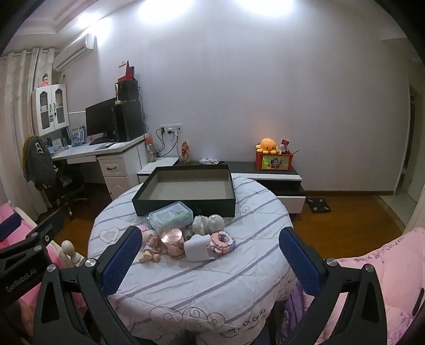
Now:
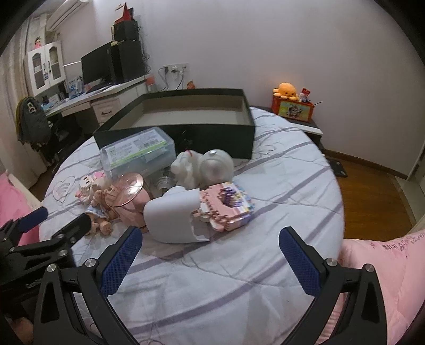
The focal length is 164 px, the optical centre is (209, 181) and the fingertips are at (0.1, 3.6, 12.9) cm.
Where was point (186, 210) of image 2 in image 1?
[204, 245]
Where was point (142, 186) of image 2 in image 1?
[181, 235]
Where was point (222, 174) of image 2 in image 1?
[218, 227]
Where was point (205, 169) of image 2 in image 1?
[209, 225]
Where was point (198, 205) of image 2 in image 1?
[209, 242]
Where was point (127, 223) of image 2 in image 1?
[171, 253]
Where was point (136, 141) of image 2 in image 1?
[171, 211]
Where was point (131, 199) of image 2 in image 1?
[177, 241]
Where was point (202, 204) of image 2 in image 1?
[210, 242]
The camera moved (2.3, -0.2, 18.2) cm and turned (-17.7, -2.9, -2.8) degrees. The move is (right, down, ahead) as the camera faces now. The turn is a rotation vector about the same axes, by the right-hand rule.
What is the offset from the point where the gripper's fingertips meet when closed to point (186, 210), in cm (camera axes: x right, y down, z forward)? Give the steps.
Same point in image 1: (204, 245)
Lens distortion: small
With the camera's turn undone = (204, 245) rotated by (17.7, 2.9, 2.8) degrees = (211, 191)
Parallax in x = 211 - 186 = 25 px
Pixels from centre = 211 - 209 = 2 px
Depth = (focal length × move right - pixels from centre × move ahead) / parallax = (164 × 2.3 - 2 × 18.2) / 25 = (377.2 - 36.4) / 25 = 340.8 / 25 = 13.6 cm
Right of the camera = (x - centre x) × depth / focal length = (186 - 209) × 13.6 / 164 = -1.9 cm
Down from the camera = (y - centre y) × depth / focal length = (210 - 181) × 13.6 / 164 = 2.4 cm
From the fingertips = (right, down, depth) - fingertips = (-1.9, 2.4, 13.6) - (0.1, 3.6, 12.9) = (-2.0, -1.2, 0.7) cm
Would closing now pinch that exact spot? maybe
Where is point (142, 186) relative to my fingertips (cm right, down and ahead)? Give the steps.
Same point in image 1: (181, 235)
Lens distortion: too large to triangulate
Estimated depth ≈ 14.6 cm
Right of the camera ≈ -6.3 cm
Down from the camera ≈ 0.4 cm
From the fingertips = (right, down, depth) - fingertips = (-6.3, 0.4, 14.6) - (0.1, 3.6, 12.9) = (-6.4, -3.2, 1.7) cm
Would closing now pinch that exact spot? no
